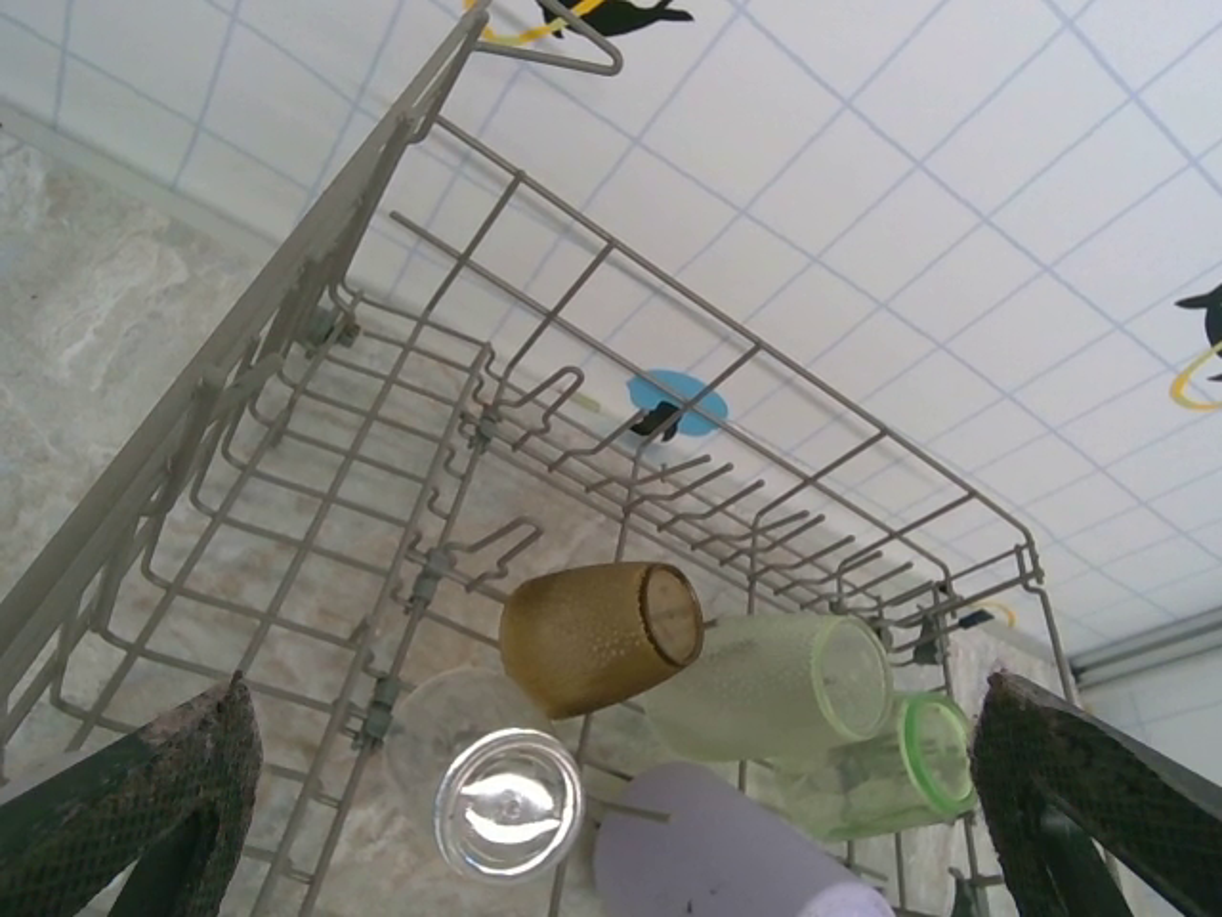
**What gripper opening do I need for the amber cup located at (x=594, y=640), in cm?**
About 6.5 cm, judging by the image.

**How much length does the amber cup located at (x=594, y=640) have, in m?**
Approximately 0.099 m.

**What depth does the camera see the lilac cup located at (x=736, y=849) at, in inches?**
I'd estimate 12.3 in.

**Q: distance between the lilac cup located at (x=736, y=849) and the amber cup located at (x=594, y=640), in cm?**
Roughly 10.5 cm in a straight line.

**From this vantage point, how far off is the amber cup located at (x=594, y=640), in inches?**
About 13.4 in from the camera.

